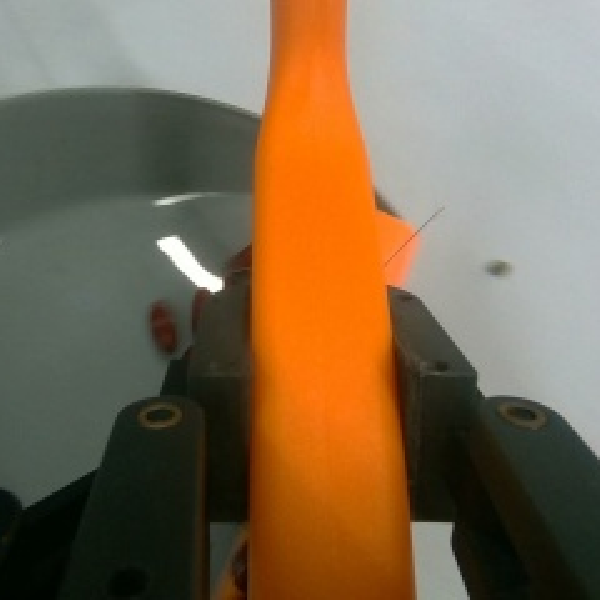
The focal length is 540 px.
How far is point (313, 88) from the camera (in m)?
0.116
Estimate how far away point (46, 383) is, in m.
0.162
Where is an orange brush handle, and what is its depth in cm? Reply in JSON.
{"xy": [328, 496], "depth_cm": 7.5}
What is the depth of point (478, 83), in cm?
21.5
